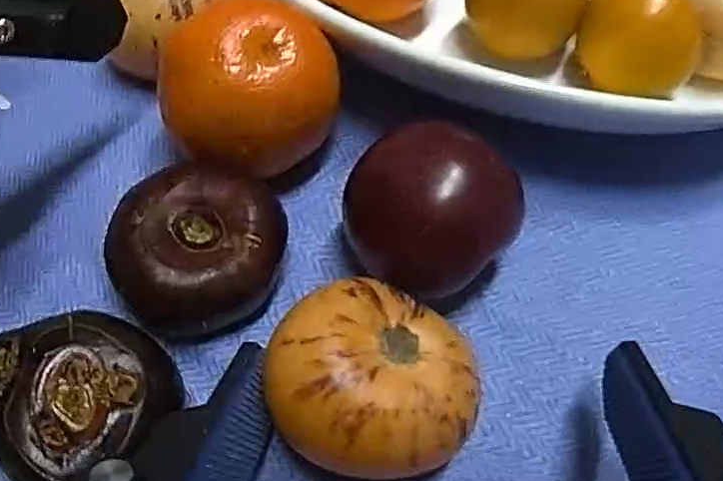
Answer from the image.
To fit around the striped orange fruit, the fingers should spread 1.5 inches.
